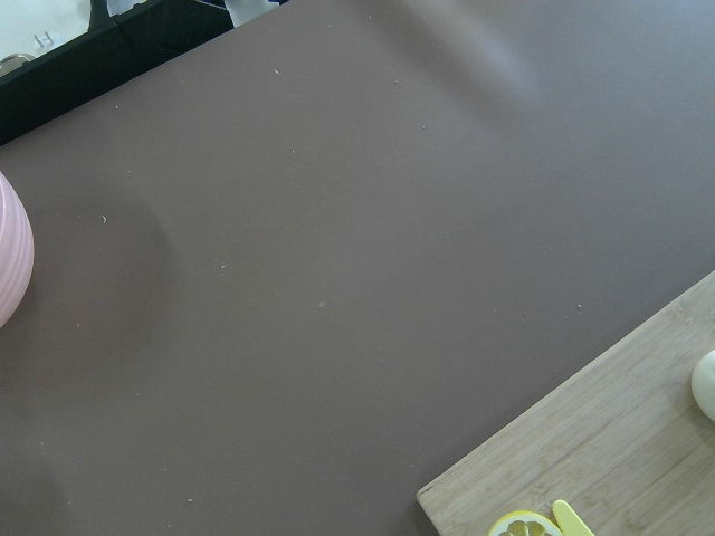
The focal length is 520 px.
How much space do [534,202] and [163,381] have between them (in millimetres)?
347

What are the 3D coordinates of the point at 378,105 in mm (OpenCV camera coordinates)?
(19, -160, 501)

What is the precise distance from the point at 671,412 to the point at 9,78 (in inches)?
24.54

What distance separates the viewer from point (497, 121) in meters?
0.489

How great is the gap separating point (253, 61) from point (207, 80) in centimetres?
5.0

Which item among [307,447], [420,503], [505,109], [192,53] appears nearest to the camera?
[420,503]

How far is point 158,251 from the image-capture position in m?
0.457

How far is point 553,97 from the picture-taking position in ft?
1.625

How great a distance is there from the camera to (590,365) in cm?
39.4

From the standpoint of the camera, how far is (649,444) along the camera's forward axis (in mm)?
369

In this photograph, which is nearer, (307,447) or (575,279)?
(307,447)

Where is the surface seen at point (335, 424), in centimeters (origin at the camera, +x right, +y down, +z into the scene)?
(-1.7, 11.8, 39.8)

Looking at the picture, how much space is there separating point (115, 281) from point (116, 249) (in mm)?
31

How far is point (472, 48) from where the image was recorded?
52.0 centimetres

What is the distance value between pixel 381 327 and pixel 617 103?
1.024ft

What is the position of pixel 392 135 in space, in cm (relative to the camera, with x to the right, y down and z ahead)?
(3.3, -12.7, 48.8)

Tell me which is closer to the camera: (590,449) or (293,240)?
(590,449)

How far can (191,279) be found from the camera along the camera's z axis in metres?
0.446

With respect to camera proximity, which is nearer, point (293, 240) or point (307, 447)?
point (307, 447)

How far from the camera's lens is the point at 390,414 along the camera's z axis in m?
0.399

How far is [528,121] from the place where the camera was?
48.7 centimetres

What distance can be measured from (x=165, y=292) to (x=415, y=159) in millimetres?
250

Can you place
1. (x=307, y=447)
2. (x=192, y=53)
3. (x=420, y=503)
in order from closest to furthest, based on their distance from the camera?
(x=420, y=503) → (x=307, y=447) → (x=192, y=53)
